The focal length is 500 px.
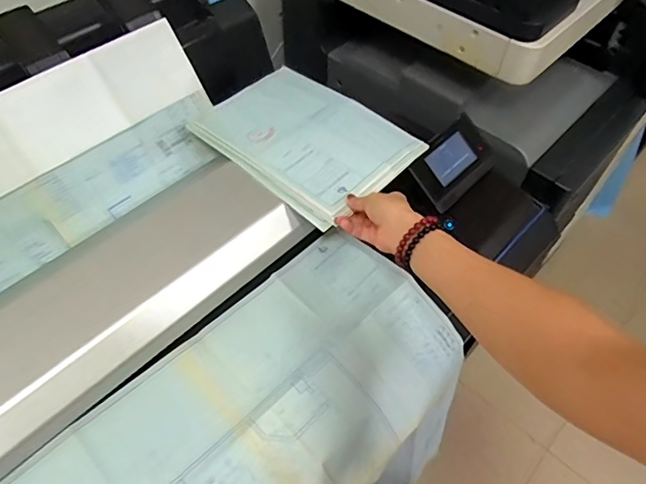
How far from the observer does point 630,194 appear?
1.899m

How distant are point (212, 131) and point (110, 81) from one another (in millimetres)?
158

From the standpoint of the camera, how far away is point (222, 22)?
874 mm

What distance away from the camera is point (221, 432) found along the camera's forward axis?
565 mm

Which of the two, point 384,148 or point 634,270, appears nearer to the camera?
point 384,148

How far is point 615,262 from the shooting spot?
6.620 ft

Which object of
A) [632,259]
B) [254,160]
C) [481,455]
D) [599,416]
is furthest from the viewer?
[632,259]

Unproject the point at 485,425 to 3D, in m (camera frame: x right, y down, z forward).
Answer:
(0.435, 0.493, 1.336)

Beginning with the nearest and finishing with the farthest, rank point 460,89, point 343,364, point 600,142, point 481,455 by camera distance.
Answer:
1. point 343,364
2. point 460,89
3. point 600,142
4. point 481,455

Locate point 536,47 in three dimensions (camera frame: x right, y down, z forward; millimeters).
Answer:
(346, -316, 806)

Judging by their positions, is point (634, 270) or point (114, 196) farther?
point (634, 270)

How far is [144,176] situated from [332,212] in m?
0.311

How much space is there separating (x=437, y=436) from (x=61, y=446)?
20.19 inches

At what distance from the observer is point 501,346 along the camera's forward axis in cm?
43.7

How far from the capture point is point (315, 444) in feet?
1.860

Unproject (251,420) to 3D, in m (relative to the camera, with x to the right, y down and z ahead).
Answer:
(-0.082, 0.204, 0.569)

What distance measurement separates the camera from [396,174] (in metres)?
0.697

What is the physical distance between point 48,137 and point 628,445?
0.742 meters

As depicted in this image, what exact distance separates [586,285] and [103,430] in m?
2.031

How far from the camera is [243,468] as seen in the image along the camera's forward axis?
1.793 ft

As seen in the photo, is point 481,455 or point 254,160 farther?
point 481,455

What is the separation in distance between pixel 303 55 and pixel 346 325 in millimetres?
817

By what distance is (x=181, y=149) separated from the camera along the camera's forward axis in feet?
2.657
